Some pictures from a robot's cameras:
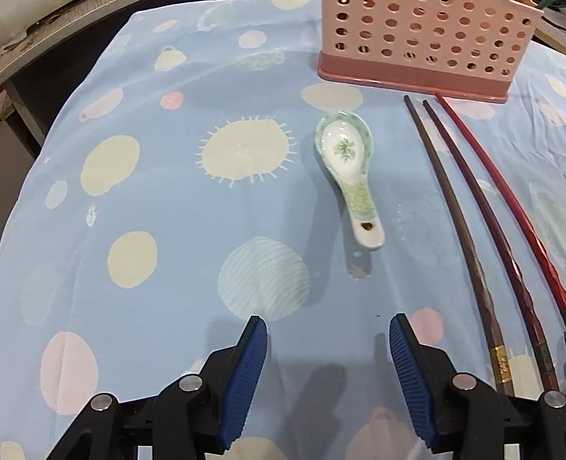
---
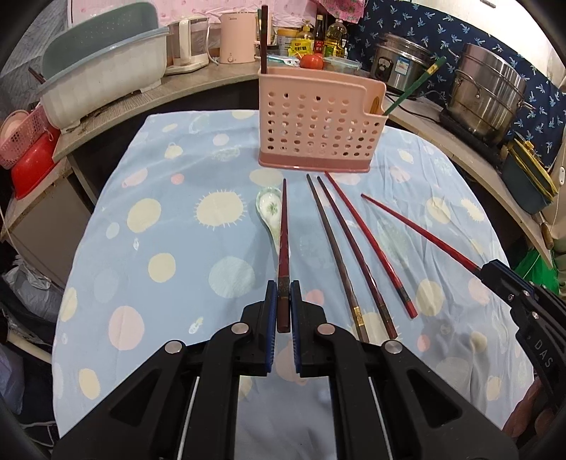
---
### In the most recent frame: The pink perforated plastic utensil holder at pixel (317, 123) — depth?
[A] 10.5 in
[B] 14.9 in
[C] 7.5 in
A

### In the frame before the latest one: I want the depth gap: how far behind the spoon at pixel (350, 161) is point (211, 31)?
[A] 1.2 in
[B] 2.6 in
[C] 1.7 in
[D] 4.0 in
D

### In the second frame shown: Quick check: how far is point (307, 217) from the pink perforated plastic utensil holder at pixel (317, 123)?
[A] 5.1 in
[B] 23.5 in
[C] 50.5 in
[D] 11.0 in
A

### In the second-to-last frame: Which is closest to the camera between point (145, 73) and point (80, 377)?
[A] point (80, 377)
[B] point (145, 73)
A

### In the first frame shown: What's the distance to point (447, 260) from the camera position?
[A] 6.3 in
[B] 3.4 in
A

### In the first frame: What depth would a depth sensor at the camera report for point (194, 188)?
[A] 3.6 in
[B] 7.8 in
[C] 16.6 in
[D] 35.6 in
B

